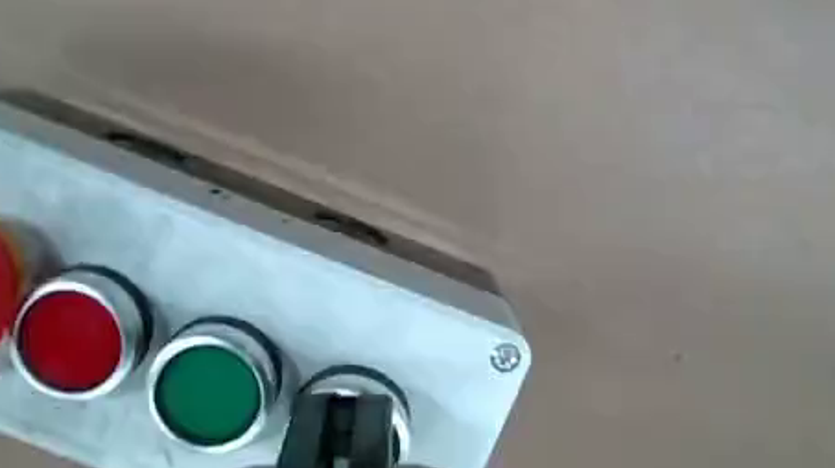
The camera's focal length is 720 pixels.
Is the green button seen at (207,393)'s width under 1.3 centimeters? Answer: nope
For this image, determine the depth of the green button seen at (207,393). Answer: 15.8 centimeters
How far away does the control box seen at (50,275) sit from the point where this was shot? Answer: 16.7 centimeters
